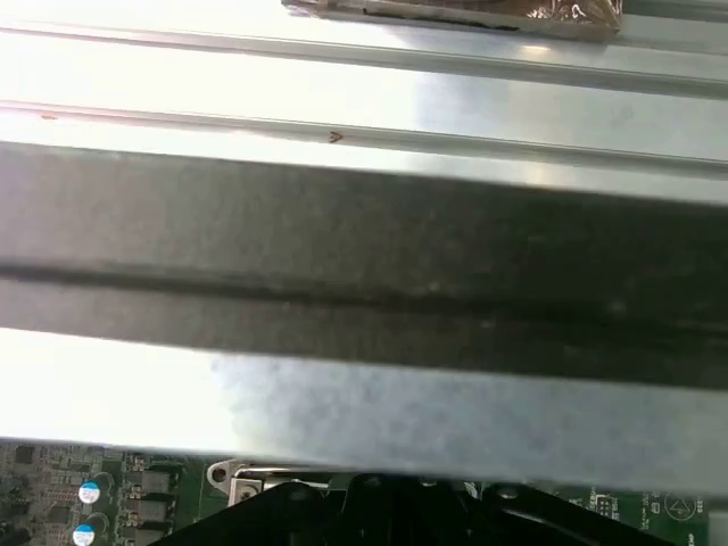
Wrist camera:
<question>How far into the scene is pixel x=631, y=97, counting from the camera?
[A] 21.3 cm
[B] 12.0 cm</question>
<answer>A</answer>
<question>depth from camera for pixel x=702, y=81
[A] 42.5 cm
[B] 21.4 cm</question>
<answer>B</answer>
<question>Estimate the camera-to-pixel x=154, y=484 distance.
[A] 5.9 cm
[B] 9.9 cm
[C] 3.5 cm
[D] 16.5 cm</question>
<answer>D</answer>
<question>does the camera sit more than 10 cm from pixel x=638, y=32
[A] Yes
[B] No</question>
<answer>A</answer>
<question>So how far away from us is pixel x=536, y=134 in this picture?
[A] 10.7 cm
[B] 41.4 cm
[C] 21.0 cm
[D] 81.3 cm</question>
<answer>C</answer>
